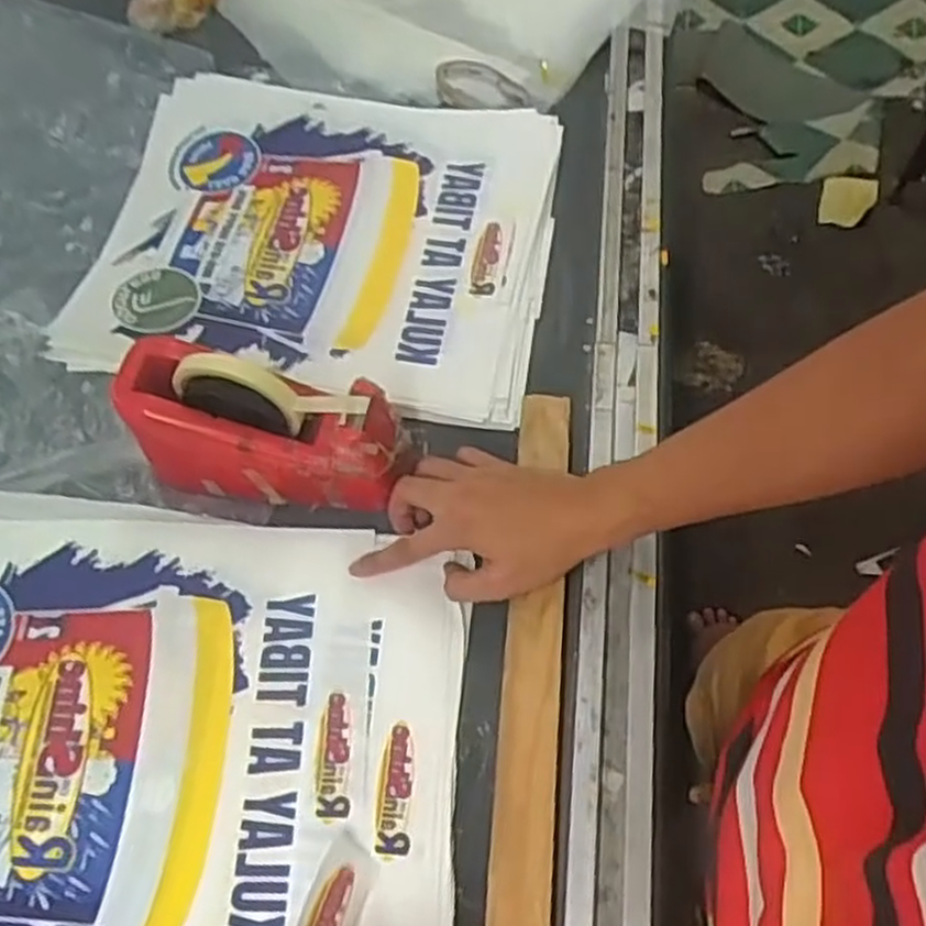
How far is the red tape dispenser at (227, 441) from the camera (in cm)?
63.2
